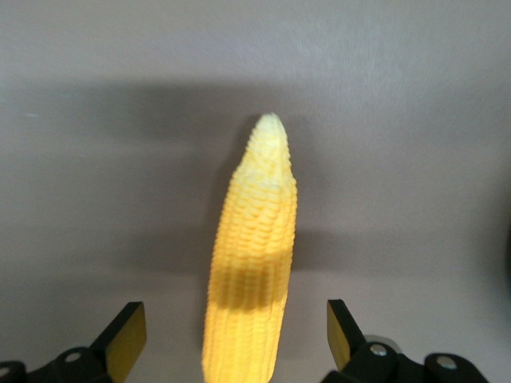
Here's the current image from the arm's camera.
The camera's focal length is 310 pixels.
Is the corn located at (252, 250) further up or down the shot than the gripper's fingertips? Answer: Up
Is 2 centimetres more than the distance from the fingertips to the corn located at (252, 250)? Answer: No
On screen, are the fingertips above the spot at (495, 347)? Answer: Yes
